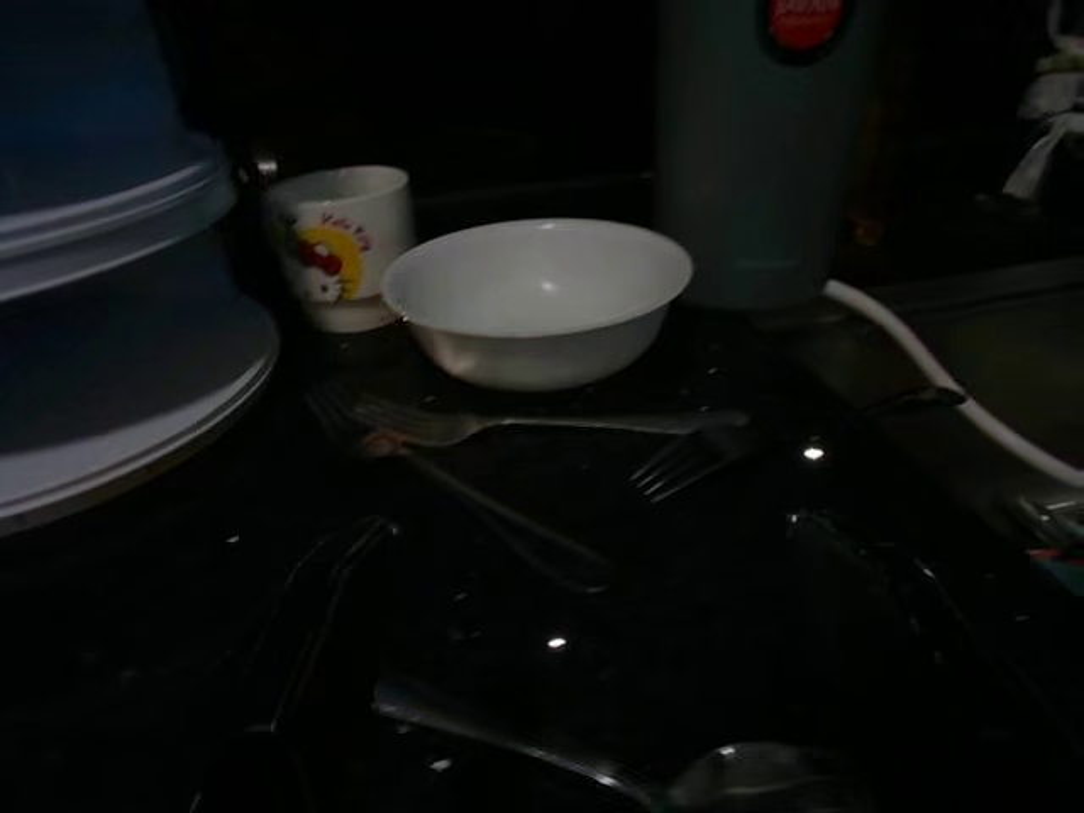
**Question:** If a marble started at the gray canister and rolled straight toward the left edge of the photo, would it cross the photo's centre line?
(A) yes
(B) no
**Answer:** (A)

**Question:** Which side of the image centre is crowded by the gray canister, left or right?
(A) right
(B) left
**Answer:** (A)

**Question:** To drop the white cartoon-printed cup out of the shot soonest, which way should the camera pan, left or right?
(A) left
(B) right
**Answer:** (B)

